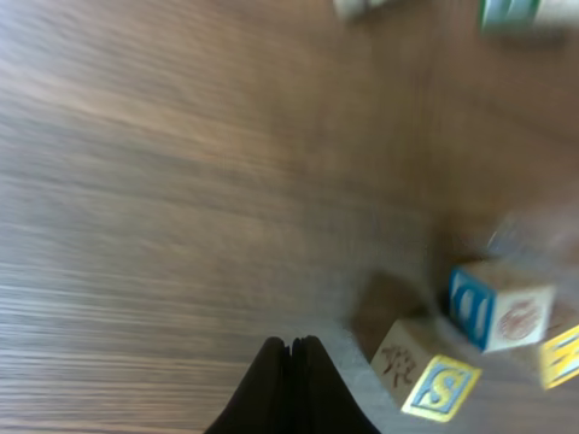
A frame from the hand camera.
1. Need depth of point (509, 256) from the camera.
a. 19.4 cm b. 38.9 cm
a
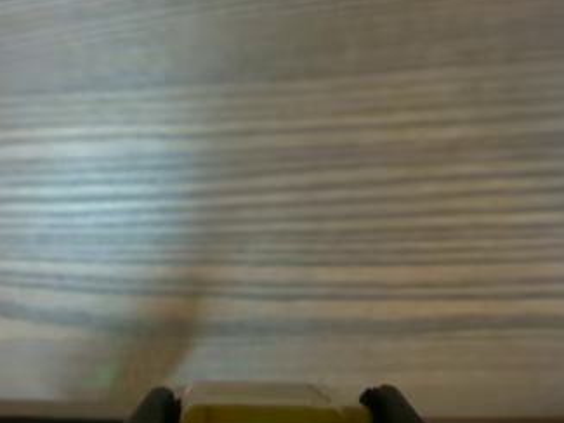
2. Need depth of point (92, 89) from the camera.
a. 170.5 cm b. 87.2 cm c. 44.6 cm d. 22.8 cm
d
